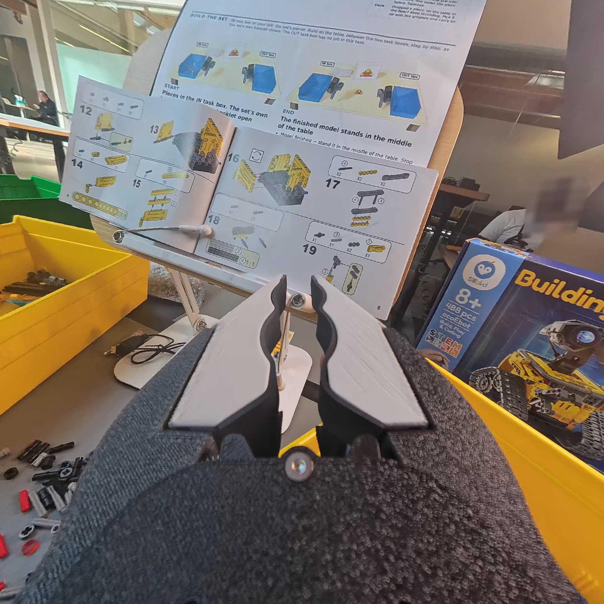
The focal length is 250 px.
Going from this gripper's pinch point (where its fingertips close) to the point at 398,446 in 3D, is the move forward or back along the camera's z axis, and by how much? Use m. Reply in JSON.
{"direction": "back", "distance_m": 0.094}

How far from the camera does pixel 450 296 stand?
0.36 metres

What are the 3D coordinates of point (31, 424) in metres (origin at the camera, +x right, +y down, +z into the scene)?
(-0.254, 0.115, 0.238)

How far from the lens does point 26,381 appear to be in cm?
25.3

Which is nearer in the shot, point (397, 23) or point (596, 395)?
point (397, 23)

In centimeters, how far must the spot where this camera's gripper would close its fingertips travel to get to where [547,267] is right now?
30.3

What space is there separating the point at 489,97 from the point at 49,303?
4.21m

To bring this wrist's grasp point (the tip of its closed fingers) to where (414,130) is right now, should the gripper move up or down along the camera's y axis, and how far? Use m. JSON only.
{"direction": "up", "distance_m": 0.127}

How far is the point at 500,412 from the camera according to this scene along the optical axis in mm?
236

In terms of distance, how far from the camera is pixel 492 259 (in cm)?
31.5

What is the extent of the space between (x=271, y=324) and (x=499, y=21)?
12.460 ft

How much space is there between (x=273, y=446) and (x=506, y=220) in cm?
243.2

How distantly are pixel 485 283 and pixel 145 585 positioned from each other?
1.283 ft

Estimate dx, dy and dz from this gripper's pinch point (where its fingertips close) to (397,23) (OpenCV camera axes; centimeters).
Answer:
(8.3, -22.8, 6.7)

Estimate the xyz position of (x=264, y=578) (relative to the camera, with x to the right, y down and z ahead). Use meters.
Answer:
(-0.006, 0.042, 0.038)

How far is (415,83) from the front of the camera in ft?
0.69

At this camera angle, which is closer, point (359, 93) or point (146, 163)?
point (359, 93)

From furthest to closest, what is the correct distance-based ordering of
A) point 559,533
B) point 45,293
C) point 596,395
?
point 45,293 > point 596,395 > point 559,533

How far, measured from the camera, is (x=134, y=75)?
0.27 metres

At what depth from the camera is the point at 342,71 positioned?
224mm

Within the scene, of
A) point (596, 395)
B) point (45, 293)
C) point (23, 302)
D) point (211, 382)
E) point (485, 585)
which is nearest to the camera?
point (485, 585)

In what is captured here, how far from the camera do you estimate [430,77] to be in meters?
0.21

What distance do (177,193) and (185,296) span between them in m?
0.14

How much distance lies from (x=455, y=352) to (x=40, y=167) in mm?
5764

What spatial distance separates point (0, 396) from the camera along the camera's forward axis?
0.756 feet

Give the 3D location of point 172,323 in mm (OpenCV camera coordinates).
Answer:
(-210, 35, 410)
